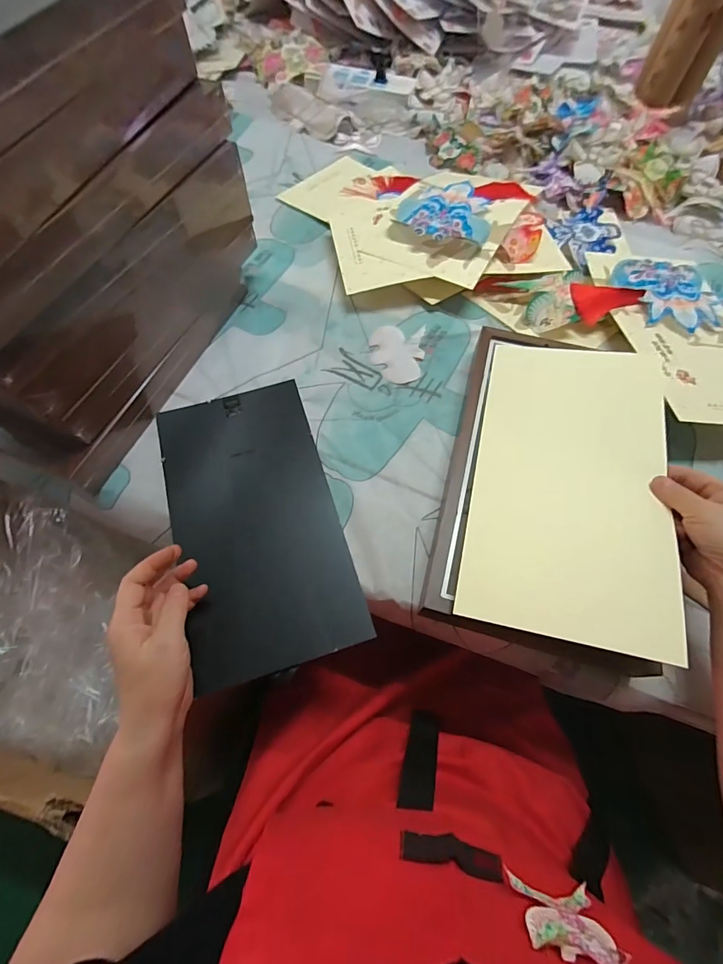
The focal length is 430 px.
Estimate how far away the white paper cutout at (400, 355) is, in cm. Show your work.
Endpoints: (396, 326), (396, 385)
Actual size ~ 7.6 cm
Apparent size = 385 - 326 = 59 px
Depth = focal length * actual size / apparent size = 430 * 7.6 / 59 = 55.4 cm
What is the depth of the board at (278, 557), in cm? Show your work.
Endpoints: (216, 398), (287, 670)
Actual size ~ 30.2 cm
Apparent size = sqrt((287 - 216)**2 + (670 - 398)**2) = 281 px
Depth = focal length * actual size / apparent size = 430 * 30.2 / 281 = 46.2 cm
